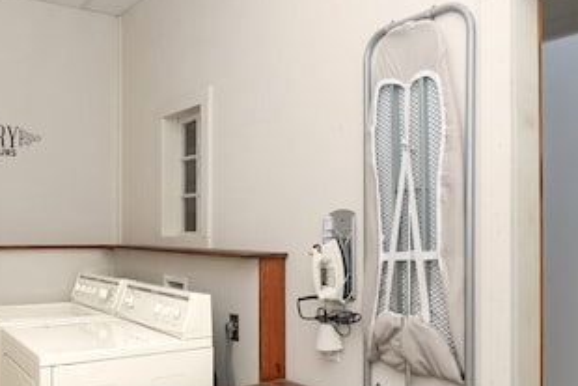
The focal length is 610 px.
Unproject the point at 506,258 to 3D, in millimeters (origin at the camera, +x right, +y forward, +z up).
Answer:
(602, 1745, -187)

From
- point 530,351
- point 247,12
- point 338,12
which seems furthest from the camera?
point 247,12

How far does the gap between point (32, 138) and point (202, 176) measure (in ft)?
4.29

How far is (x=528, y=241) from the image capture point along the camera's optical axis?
1.78 metres

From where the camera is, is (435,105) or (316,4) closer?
(435,105)

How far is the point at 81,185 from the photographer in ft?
12.7

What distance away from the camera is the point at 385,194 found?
2.07 metres

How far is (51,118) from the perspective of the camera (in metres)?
3.77

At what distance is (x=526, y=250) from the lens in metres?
1.77

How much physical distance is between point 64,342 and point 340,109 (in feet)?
4.47

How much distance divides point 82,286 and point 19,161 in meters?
0.93

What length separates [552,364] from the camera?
3443mm

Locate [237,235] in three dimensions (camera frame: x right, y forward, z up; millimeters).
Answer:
(-247, 2847, -206)

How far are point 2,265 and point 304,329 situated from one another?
1.95m

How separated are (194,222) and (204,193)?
40cm

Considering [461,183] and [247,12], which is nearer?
[461,183]

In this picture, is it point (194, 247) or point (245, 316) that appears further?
point (194, 247)

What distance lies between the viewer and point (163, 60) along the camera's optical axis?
353 centimetres

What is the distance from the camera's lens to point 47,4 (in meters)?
3.78

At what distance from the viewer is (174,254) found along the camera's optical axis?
3.05 metres

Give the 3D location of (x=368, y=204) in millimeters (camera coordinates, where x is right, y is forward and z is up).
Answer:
(269, 2139, -43)

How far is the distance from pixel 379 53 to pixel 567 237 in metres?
1.94

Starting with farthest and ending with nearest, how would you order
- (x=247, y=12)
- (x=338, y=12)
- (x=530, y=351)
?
(x=247, y=12) > (x=338, y=12) > (x=530, y=351)
